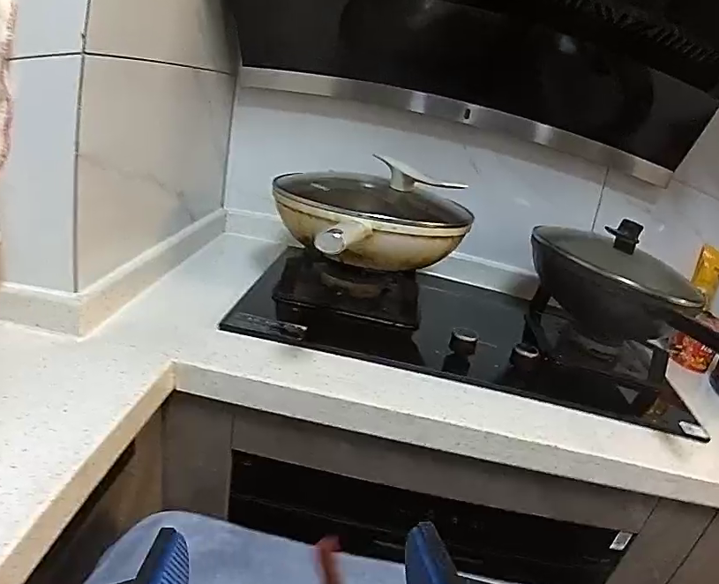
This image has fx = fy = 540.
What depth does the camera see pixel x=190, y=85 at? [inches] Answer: 33.4 in
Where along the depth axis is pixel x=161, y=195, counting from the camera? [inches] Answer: 32.7 in
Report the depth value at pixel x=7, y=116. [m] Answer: 0.545 m
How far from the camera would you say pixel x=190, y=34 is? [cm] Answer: 80.0 cm
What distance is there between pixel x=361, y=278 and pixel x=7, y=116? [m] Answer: 0.586 m
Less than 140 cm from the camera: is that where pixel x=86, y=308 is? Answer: yes
